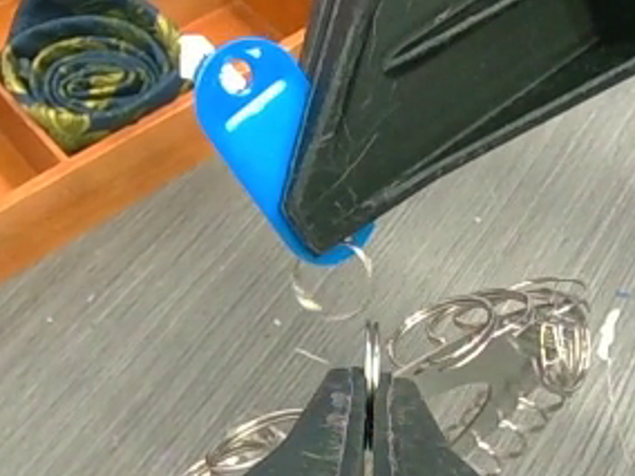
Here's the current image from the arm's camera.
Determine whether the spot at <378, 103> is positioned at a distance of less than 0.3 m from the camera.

yes

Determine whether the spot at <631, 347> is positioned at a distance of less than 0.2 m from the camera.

no

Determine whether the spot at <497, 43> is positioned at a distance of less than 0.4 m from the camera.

yes

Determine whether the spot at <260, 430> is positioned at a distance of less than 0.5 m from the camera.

yes

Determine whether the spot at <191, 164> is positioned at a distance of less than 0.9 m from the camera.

yes

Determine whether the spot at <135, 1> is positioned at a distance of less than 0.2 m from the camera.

no

